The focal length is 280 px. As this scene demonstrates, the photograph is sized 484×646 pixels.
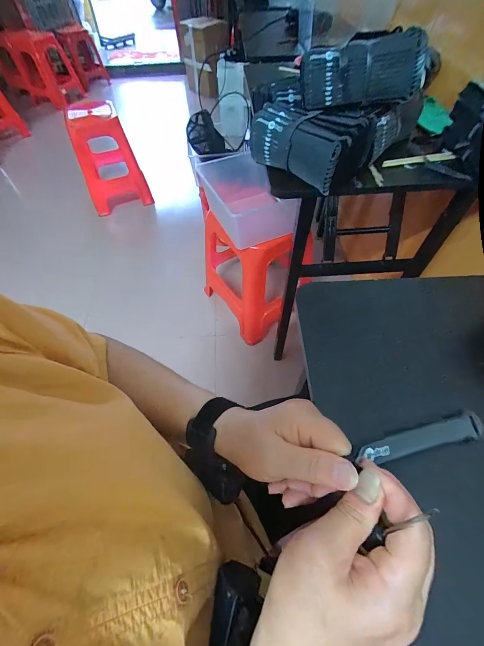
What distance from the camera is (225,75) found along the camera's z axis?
1732 mm

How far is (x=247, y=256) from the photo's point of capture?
895 millimetres

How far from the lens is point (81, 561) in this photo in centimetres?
16.2

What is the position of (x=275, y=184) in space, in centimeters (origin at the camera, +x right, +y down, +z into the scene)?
(7.2, -29.7, 60.0)

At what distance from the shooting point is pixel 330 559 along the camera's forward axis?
0.168 metres

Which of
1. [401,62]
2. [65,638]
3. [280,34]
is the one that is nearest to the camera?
[65,638]

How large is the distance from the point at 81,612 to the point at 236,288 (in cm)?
119.0

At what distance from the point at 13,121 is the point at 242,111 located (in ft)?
4.971

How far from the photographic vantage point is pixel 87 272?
1.966 meters

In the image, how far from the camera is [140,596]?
17.3cm

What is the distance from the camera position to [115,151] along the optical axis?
1.453 metres

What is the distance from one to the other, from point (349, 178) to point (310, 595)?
2.033 ft

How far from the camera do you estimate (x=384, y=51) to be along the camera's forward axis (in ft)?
1.560

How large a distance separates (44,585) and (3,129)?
2562 millimetres

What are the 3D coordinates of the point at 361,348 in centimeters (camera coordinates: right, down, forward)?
(23.2, 4.9, 54.1)

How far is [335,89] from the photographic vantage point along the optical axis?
509 millimetres

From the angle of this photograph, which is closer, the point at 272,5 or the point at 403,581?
the point at 403,581

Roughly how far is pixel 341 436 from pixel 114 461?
16.4 centimetres

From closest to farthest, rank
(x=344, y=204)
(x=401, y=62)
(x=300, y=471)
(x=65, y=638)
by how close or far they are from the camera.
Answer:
(x=65, y=638)
(x=300, y=471)
(x=401, y=62)
(x=344, y=204)

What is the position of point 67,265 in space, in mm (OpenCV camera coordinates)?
(-1217, -403, 1954)

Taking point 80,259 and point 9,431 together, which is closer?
point 9,431

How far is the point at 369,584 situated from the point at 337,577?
0.017m
